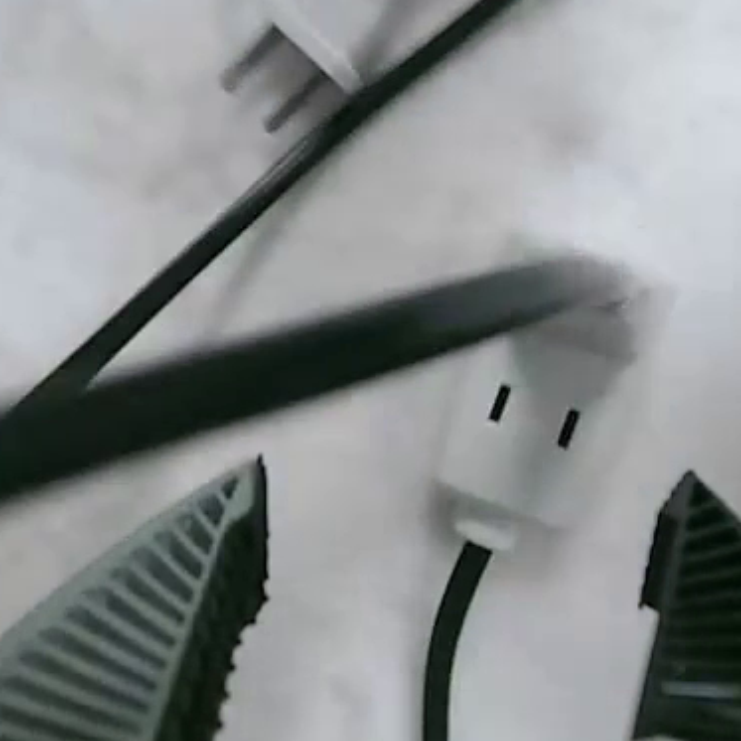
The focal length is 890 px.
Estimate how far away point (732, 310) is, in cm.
16.3
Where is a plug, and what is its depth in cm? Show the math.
Location: (547, 402)
Edge pixels: (464, 376), (624, 436)
Size in the image = √((624 - 464)² + (436 - 376)²) = 171 px
Real size ≈ 3.1 cm
Distance = focal length × real size / size in the image = 890 × 3.1 / 171 = 16.1 cm
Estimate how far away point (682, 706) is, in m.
0.079
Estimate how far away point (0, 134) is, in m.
0.190
